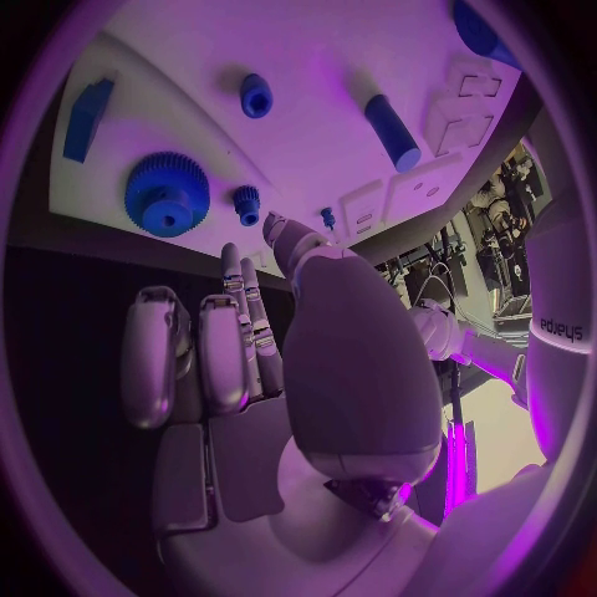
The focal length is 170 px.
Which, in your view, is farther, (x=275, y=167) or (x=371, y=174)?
(x=371, y=174)

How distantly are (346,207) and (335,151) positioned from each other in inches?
3.16

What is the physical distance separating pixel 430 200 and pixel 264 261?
305 millimetres

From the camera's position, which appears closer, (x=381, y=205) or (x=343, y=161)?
(x=343, y=161)

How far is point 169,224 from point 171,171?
33 mm

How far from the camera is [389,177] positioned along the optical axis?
0.158m

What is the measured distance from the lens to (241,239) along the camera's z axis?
0.626 ft

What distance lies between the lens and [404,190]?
175 mm

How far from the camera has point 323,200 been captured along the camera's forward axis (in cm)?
17.5

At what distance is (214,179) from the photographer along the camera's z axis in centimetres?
10.4

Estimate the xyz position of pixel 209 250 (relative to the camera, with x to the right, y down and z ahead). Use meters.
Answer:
(-0.102, -0.046, 0.185)

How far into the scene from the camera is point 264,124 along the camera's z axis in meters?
0.077

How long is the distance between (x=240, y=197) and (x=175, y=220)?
53mm

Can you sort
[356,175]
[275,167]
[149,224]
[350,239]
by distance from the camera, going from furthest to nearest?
[350,239] → [356,175] → [275,167] → [149,224]

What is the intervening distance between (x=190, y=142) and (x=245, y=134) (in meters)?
0.034

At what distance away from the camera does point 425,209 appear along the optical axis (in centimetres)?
24.5

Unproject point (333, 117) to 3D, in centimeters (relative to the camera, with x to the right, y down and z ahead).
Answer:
(2.6, -9.3, 8.2)

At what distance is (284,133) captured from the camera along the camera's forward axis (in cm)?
8.6

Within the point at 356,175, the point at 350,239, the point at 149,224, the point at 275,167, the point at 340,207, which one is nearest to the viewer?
the point at 149,224

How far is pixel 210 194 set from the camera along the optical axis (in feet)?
0.379

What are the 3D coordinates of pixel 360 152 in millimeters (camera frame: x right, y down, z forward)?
(57, -100, 117)

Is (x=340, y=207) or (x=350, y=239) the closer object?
(x=340, y=207)

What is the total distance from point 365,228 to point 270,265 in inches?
6.60
